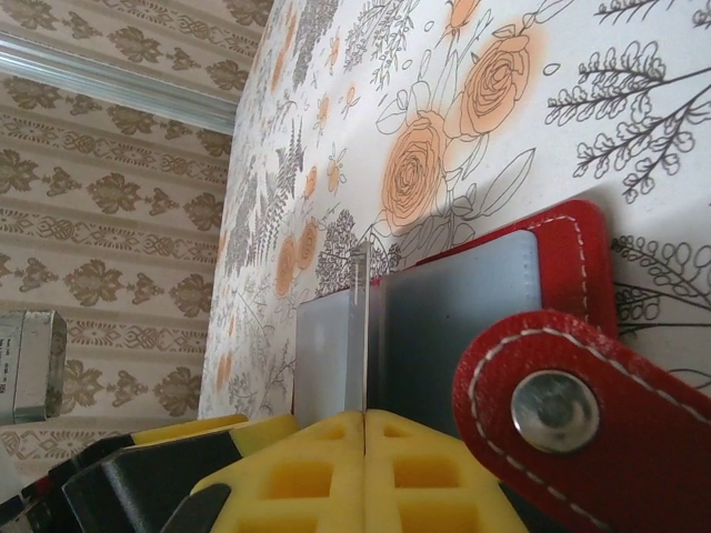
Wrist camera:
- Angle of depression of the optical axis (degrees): 24
